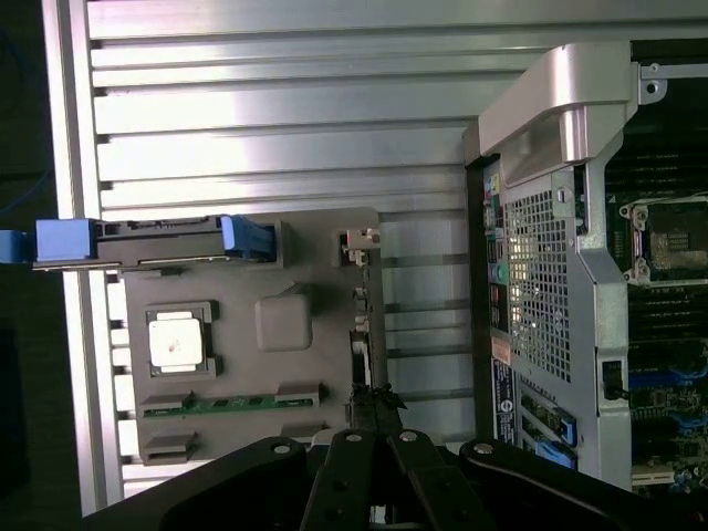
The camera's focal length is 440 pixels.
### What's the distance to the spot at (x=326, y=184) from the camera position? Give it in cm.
About 37.8 cm

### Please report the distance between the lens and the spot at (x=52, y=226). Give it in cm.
About 21.4 cm

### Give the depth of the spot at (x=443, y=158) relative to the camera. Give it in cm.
About 37.9 cm

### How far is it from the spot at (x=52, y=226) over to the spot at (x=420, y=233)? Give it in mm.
About 267 mm

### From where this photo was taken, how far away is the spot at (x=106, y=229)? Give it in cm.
About 22.0 cm

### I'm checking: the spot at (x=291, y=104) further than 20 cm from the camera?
Yes

